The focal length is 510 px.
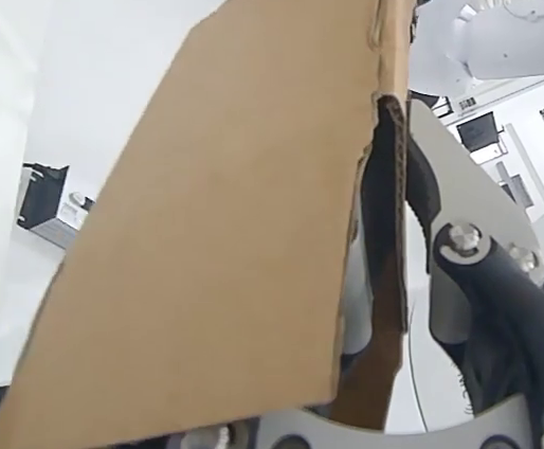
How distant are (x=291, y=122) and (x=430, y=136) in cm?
3.3

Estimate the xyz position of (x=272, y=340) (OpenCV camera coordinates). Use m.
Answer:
(0.000, 0.016, 0.080)

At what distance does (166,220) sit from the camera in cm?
10.8

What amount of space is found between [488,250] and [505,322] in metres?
0.01

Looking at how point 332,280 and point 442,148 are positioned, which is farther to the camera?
point 442,148

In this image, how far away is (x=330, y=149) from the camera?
0.316 ft

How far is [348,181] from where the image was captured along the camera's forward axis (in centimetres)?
9.0

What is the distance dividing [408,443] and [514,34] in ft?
1.47

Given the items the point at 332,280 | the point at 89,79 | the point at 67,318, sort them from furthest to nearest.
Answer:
the point at 89,79, the point at 67,318, the point at 332,280

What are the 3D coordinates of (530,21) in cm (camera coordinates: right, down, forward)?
(23.2, -18.0, 40.3)

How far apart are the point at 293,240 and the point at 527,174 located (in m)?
6.20

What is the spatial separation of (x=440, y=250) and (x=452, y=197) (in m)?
0.01

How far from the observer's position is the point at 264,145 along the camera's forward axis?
10.7 centimetres

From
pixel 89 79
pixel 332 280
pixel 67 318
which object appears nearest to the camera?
pixel 332 280

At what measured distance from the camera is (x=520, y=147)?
219.90 inches

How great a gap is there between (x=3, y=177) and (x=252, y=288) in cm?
29.1

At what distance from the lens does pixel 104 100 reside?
1580mm

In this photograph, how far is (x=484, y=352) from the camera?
0.279 ft

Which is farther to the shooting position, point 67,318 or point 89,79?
point 89,79

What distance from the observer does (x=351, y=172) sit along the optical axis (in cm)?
9.1

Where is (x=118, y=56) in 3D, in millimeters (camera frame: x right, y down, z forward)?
(-506, -542, 1709)

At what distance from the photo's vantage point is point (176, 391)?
0.272ft

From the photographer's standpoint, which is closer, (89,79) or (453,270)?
(453,270)
